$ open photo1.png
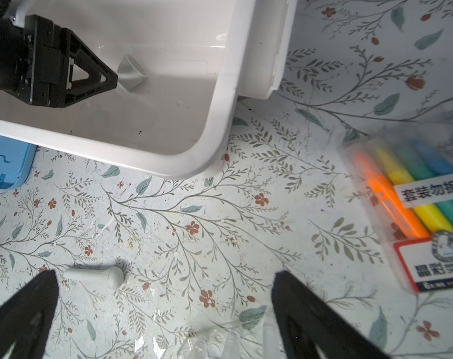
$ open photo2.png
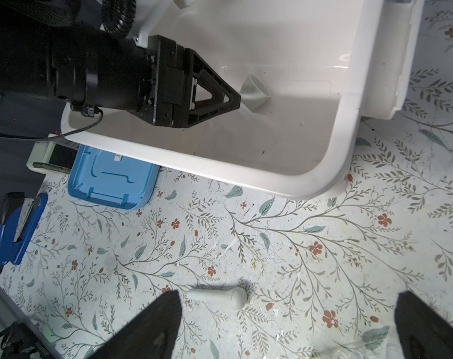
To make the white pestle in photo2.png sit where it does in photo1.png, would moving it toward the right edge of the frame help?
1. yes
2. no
2
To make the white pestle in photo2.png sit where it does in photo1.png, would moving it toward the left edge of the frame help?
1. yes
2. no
1
